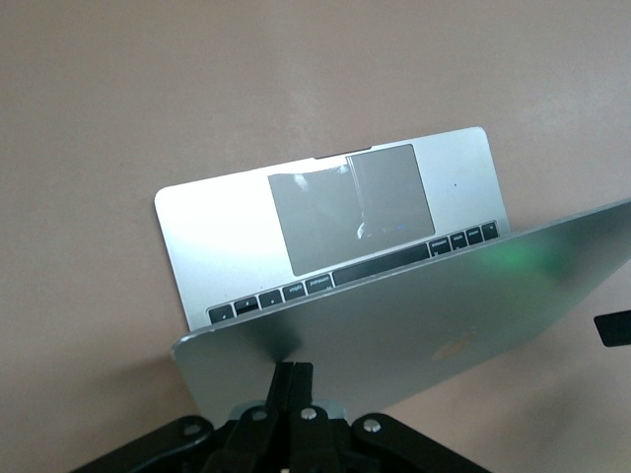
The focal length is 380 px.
Please verify whether the lens is less than 13 inches from the lid at x=444, y=306.
A) Yes B) No
=> A)
Please verify whether the lens is less than 7.7 inches from the surface at x=483, y=427.
A) Yes B) No
=> B)
Please verify whether the lens is less than 6.9 inches from the surface at x=536, y=376.
A) Yes B) No
=> B)
Please verify whether the lens is less than 7.9 inches from the surface at x=271, y=205.
A) No B) Yes
=> A)
Please verify whether the lens is less than 6.7 inches from the surface at x=446, y=238.
A) No B) Yes
=> A)
Please verify whether the lens is less than 5 inches from the surface at x=64, y=33.
A) Yes B) No
=> B)
Camera distance of the surface at x=63, y=32?
A) 19.1 inches B) 10.4 inches
=> B)
